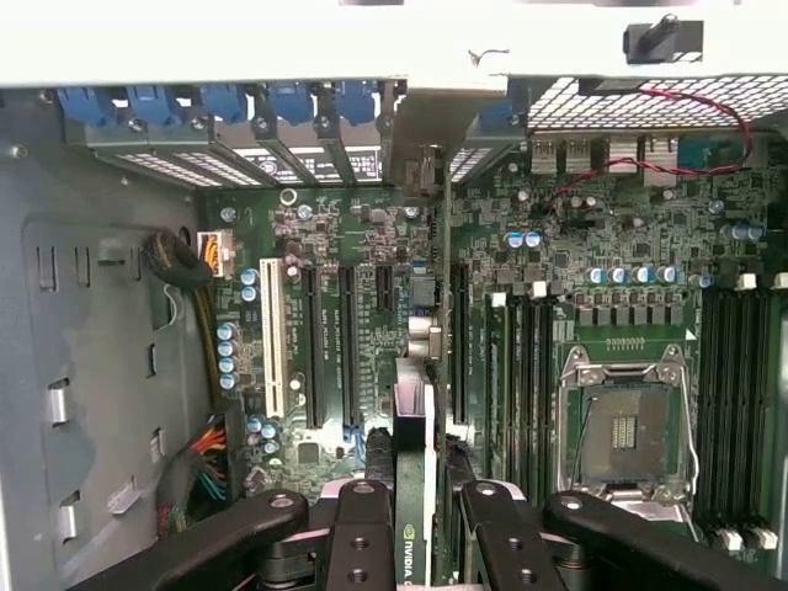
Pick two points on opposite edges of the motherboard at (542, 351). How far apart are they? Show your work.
Physical span ≈ 31.4 cm
Endpoints: (221, 342), (776, 359)
Span in the image = √((776 - 221)² + (359 - 342)²) = 555 px
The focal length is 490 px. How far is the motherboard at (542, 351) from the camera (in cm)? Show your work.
Depth = focal length × physical span / span in the image = 490 × 31.4 / 555 = 27.7 cm
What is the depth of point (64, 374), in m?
0.155
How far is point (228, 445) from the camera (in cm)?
25.3
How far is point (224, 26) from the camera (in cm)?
11.3
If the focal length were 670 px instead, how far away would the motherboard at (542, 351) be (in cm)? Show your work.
Depth = focal length × physical span / span in the image = 670 × 31.4 / 555 = 37.9 cm
